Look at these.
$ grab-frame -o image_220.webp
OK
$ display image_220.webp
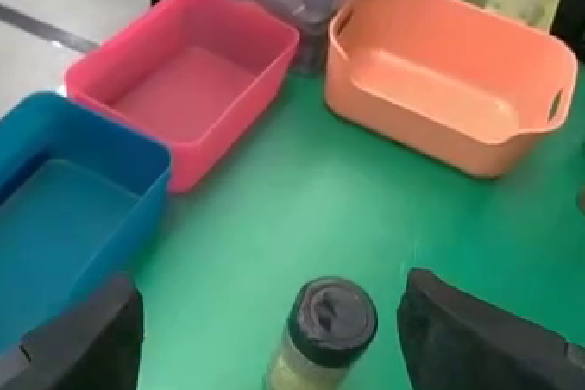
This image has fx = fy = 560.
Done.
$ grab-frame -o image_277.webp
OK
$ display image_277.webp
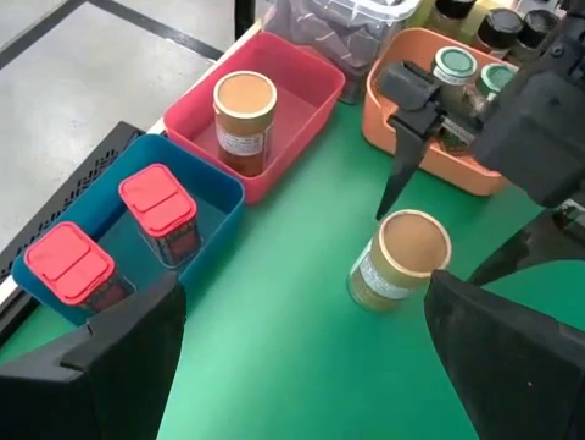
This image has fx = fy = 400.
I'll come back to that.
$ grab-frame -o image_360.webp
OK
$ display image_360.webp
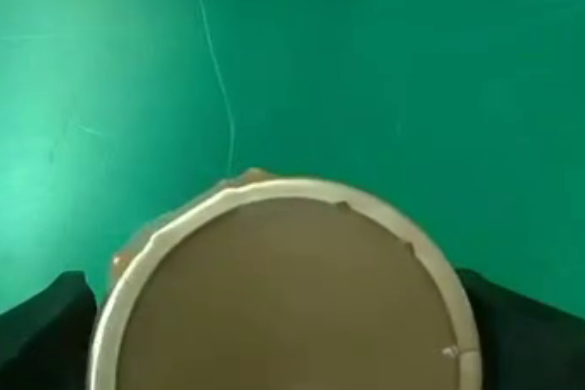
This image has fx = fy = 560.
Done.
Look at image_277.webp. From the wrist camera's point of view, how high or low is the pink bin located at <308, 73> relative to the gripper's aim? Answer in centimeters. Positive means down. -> -6.3
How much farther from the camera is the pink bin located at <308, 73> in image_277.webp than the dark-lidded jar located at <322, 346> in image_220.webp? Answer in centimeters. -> 20.2
